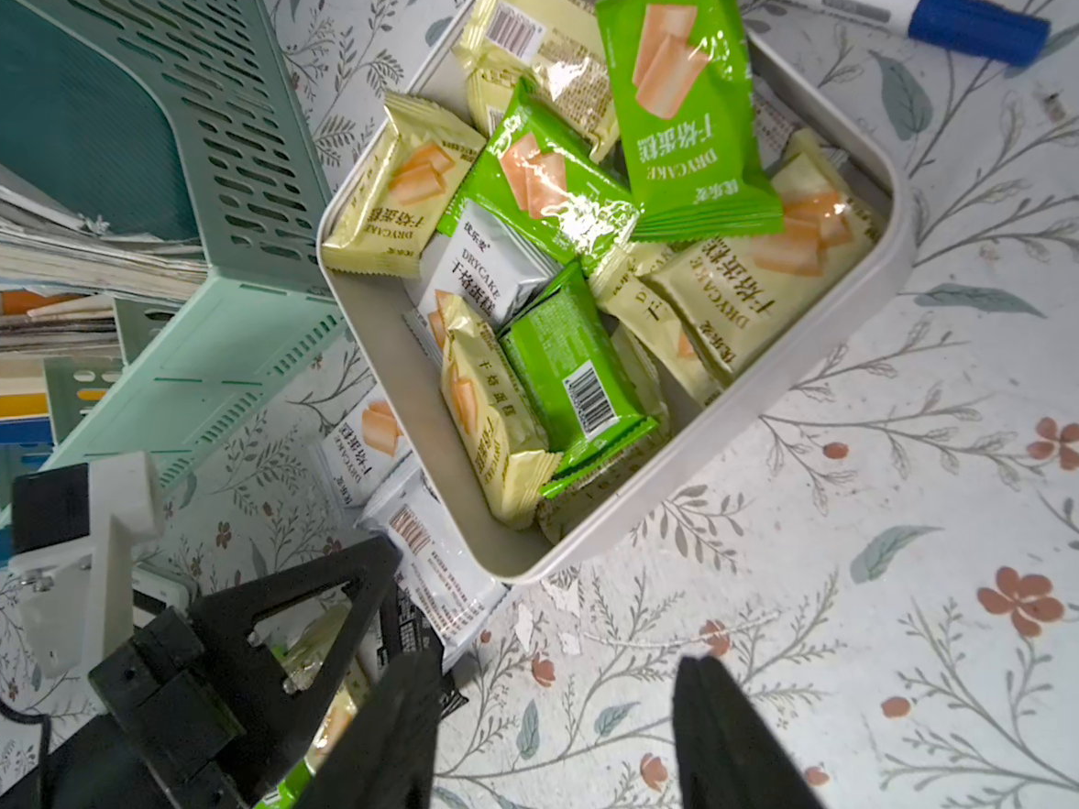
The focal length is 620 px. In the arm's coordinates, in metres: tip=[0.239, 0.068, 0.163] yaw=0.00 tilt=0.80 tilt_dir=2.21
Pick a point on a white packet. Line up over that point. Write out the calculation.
White packet: pixel (456, 593)
Spot straight below the gripper: (785, 544)
Gap right in the image ≈ -0.142 m
Gap up in the image ≈ -0.030 m
Image right, in the arm's axes = (cos(yaw), sin(yaw)) = (cos(0.00), sin(0.00)) = (1.000, 0.000)
Image up, in the arm's axes = (-sin(yaw), cos(yaw)) = (0.000, 1.000)
Move = gap right × image right + gap up × image up = -0.142 × (1.000, 0.000) + (-0.030) × (0.000, 1.000) = (-0.142, -0.030) m
New position = tip + move = (0.239, 0.068) + (-0.142, -0.030) = (0.097, 0.038) m
Distance to move = √((-0.142)² + (-0.030)²) = 0.145 m
Lined up already (within 0.02 m)? 0.145 ≥ 0.02, so no
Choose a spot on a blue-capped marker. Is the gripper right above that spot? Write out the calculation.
Blue-capped marker: pixel (951, 20)
Spot straight below the gripper: (785, 544)
Gap right in the image ≈ 0.064 m
Gap up in the image ≈ 0.162 m
Image right, in the arm's axes = (cos(yaw), sin(yaw)) = (cos(0.00), sin(0.00)) = (1.000, 0.000)
Image up, in the arm's axes = (-sin(yaw), cos(yaw)) = (0.000, 1.000)
Move = gap right × image right + gap up × image up = 0.064 × (1.000, 0.000) + 0.162 × (0.000, 1.000) = (0.064, 0.162) m
New position = tip + move = (0.239, 0.068) + (0.064, 0.162) = (0.303, 0.230) m
Distance to move = √(0.064² + 0.162²) = 0.174 m
Lined up (within 0.02 m)? 0.174 ≥ 0.02, so no
